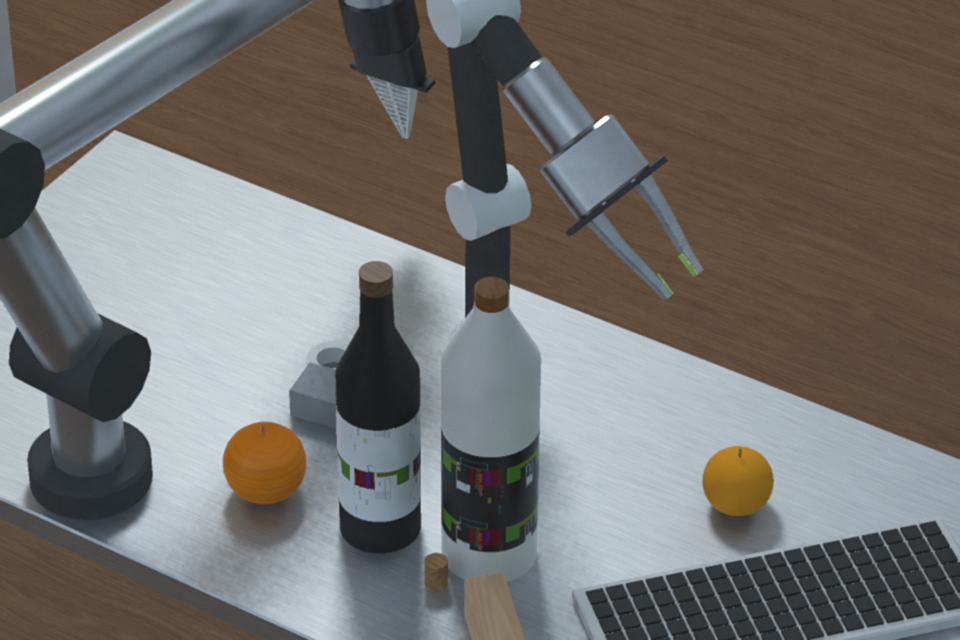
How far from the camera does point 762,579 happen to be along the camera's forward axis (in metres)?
3.000

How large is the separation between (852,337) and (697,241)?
0.286m

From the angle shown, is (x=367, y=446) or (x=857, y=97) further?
(x=857, y=97)

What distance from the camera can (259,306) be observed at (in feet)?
10.907

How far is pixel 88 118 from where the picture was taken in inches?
111.99

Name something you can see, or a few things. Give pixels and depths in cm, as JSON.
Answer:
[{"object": "keyboard", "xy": [793, 592], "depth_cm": 298.7}]

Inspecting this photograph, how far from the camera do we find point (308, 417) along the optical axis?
3186 millimetres

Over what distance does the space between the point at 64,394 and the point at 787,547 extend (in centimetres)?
67.3

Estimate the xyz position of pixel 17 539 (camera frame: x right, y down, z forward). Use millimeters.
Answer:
(-576, 274, 4135)

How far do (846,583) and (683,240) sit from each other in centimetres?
37.0

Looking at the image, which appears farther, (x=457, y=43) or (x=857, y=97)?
(x=857, y=97)

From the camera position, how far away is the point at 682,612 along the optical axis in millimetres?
2970

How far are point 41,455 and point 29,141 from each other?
416mm

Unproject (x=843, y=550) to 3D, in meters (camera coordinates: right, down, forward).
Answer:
(0.332, 0.210, 3.030)

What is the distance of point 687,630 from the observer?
9.674 feet

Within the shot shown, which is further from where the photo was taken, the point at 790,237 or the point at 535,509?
the point at 790,237

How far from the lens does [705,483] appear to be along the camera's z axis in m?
3.071

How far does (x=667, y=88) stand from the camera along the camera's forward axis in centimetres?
489.2
